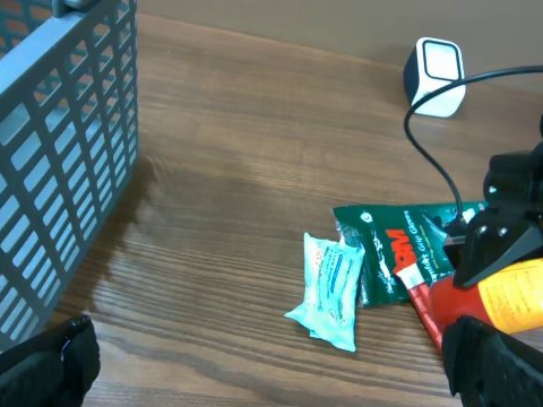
what correction lines the end effector up with the basket at x=24, y=63? horizontal and vertical
Answer in a sentence.
Move 0.13 m left and 0.05 m up.
What is the depth gap between the gripper fingertips and the green pouch at x=399, y=232, along the approach direction only? Tell me briefly.
Close to 0.35 m.
How big is the sideways gap from the hand to the yellow label at x=537, y=294, and which way? Tell me briefly.
Best guess: 0.20 m right.
The basket at x=24, y=63: still ahead of the fingertips after they advance 0.2 m in the direction they face?
No
How far ahead along the tool axis is the yellow label at x=537, y=294 from the TCP? Tell me briefly.
Around 0.15 m to go.
can u tell if the green pouch at x=399, y=232 is left or right of gripper
Tell me briefly.
Right.
